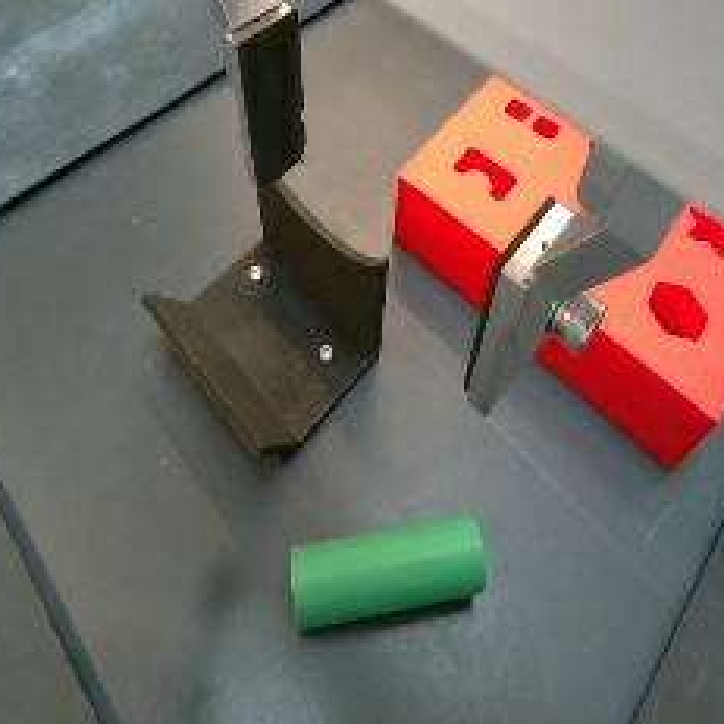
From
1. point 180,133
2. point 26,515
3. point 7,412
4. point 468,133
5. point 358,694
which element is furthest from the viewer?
point 180,133

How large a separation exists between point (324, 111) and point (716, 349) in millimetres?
346

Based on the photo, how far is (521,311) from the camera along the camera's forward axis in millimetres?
109

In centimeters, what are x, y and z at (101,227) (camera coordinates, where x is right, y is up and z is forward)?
(-21.2, 8.2, 38.8)

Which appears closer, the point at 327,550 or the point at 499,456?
the point at 327,550

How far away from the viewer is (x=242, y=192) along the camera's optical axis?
1.347 ft

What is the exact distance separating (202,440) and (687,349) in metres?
0.301

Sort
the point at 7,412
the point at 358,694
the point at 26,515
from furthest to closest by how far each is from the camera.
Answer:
the point at 7,412, the point at 26,515, the point at 358,694

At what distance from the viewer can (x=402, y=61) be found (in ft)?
1.646

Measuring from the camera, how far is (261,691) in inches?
10.00

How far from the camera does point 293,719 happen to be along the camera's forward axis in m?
0.249

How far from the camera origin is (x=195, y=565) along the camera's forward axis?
0.280 metres

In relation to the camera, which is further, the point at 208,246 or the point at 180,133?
the point at 180,133

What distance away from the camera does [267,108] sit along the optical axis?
0.507ft

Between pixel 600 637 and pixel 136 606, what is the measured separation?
25.7 centimetres

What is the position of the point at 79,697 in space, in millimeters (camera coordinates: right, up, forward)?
(-140, -125, 239)

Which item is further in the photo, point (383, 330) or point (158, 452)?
point (383, 330)

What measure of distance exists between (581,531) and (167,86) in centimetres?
44.2

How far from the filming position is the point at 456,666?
26.3 centimetres

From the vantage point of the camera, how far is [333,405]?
32.3 centimetres

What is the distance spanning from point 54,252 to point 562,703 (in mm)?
416

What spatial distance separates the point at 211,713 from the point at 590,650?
0.203 m

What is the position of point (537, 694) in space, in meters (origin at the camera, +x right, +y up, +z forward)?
(0.092, -0.130, 0.259)
